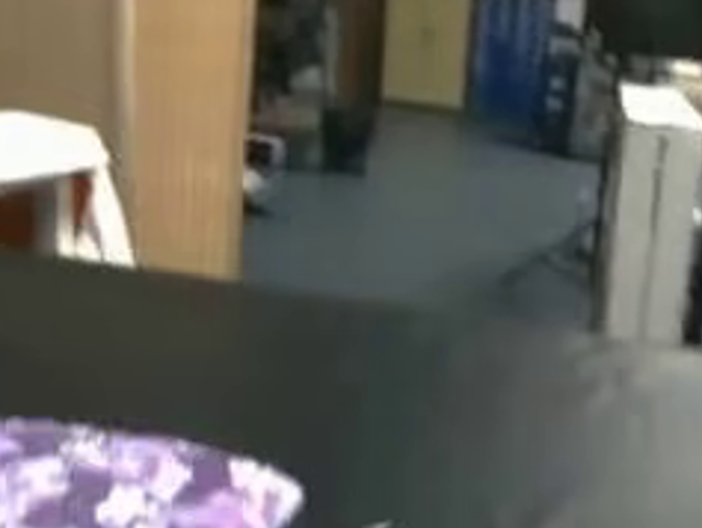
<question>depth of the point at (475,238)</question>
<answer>The estimated depth of the point at (475,238) from the camera is 171.1 in.</answer>
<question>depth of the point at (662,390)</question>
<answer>The estimated depth of the point at (662,390) from the camera is 25.5 in.</answer>
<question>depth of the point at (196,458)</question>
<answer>The estimated depth of the point at (196,458) from the camera is 18.2 in.</answer>
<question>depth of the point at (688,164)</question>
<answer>The estimated depth of the point at (688,164) from the camera is 52.1 in.</answer>
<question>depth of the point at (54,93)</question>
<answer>The estimated depth of the point at (54,93) from the camera is 97.8 in.</answer>
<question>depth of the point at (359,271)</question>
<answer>The estimated depth of the point at (359,271) from the camera is 147.7 in.</answer>
